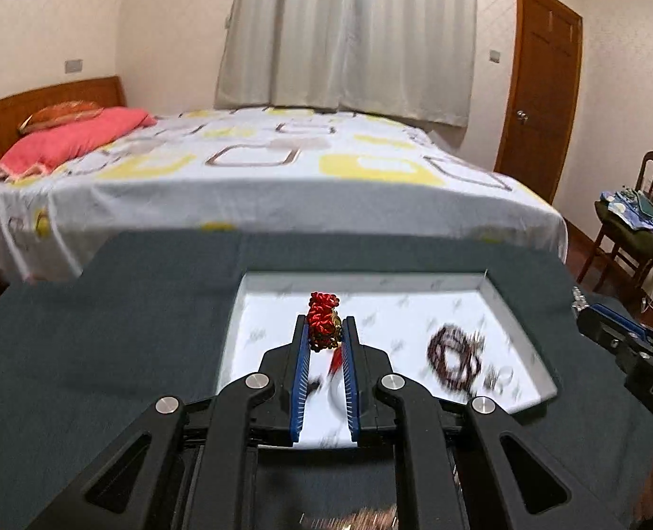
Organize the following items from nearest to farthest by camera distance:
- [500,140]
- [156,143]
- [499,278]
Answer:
[499,278] → [156,143] → [500,140]

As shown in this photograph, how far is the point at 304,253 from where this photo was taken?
1.538ft

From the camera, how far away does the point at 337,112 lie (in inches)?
64.89

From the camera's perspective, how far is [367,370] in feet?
0.286

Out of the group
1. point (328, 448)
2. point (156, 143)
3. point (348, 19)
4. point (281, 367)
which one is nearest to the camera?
point (281, 367)

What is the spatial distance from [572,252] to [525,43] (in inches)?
65.16

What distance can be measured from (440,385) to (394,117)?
180.2 centimetres

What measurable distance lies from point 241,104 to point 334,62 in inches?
25.01

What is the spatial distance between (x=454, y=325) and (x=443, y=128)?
187.1 cm

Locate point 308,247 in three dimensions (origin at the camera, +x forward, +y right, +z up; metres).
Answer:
(0.482, -0.029, 0.028)

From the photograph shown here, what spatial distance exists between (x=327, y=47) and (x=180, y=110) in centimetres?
106.2

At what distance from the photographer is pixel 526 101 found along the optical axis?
5.229 ft

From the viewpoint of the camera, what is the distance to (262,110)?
60.80 inches

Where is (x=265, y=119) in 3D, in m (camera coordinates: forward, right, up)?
(1.263, -0.295, 0.697)

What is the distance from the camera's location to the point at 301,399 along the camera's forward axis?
80 mm

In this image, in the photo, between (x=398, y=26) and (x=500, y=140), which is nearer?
(x=398, y=26)

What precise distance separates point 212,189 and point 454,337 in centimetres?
47.8

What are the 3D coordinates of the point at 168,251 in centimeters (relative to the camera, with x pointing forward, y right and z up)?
(43.1, -25.9, 2.0)

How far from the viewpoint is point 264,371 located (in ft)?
0.281

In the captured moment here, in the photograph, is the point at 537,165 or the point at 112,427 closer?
the point at 112,427

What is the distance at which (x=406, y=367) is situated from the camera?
0.275 meters

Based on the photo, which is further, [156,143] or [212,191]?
[156,143]

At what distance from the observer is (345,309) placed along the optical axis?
339 millimetres
